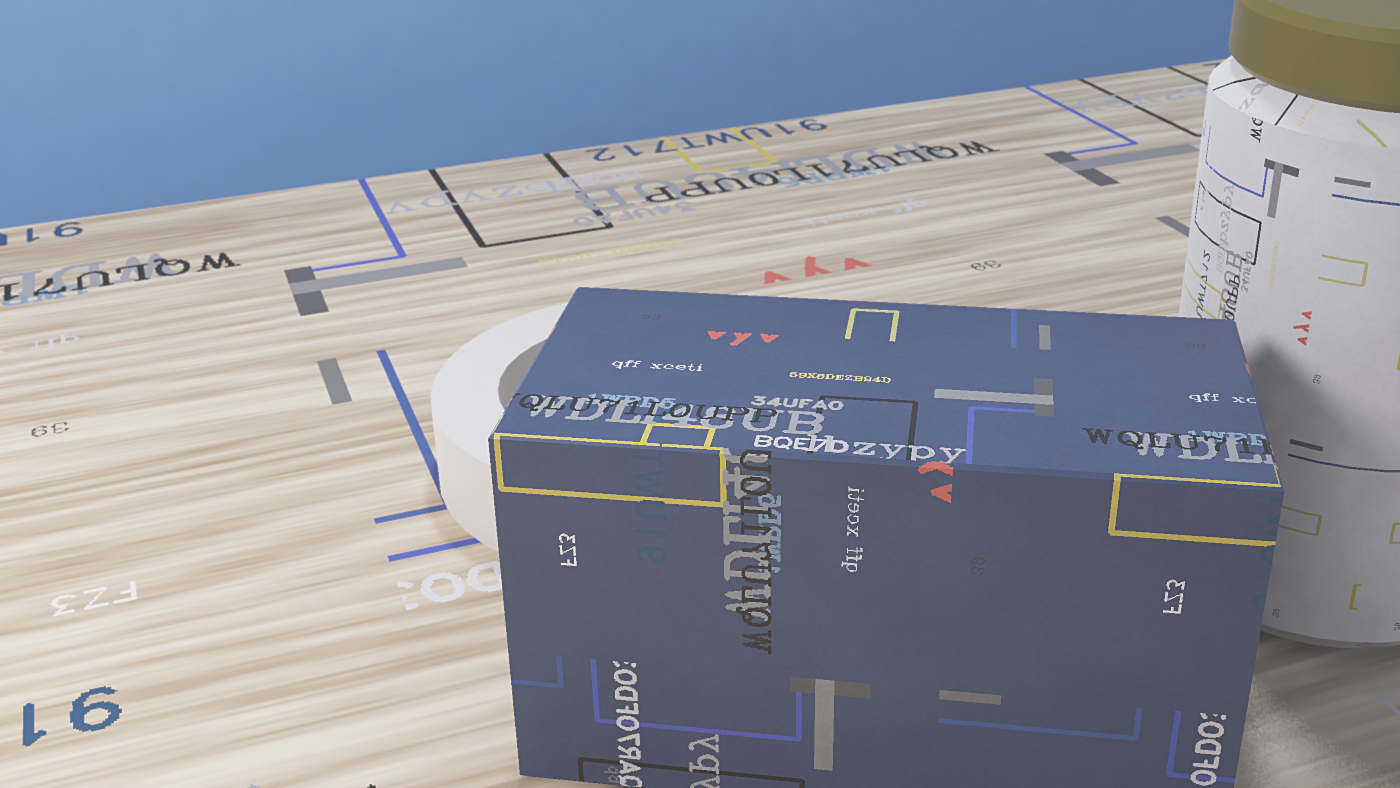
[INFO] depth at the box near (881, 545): 274 millimeters
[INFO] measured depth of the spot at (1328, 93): 294 millimeters
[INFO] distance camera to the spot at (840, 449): 270 millimeters
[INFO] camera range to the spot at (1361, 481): 319 millimeters
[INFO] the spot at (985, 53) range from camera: 803 millimeters
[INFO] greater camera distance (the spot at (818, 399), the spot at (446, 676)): The spot at (446, 676)
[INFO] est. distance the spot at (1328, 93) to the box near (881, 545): 118 millimeters
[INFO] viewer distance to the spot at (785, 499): 273 millimeters
